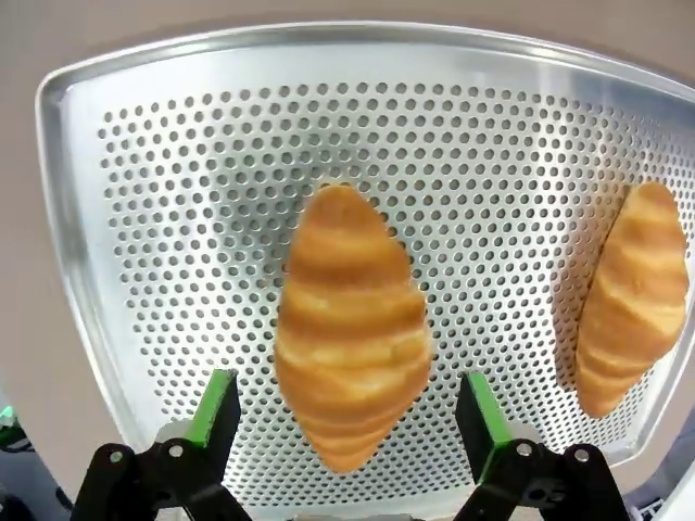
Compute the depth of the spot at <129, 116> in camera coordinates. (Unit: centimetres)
14.4 cm
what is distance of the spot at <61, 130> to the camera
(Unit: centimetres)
13.9 cm
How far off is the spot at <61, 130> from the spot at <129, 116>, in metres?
0.038 m
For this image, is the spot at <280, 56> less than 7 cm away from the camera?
no
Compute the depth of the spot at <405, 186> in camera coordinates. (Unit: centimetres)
16.9 cm
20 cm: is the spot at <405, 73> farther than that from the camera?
no
